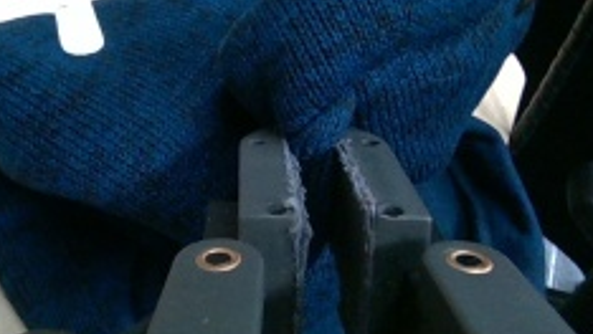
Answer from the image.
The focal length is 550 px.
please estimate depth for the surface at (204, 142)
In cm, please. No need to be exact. It's about 12 centimeters away.
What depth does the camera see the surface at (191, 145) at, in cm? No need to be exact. That's 11 centimeters.
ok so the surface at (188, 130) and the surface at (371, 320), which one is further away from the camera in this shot The surface at (188, 130).
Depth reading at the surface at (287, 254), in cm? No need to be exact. 8 centimeters from the camera.
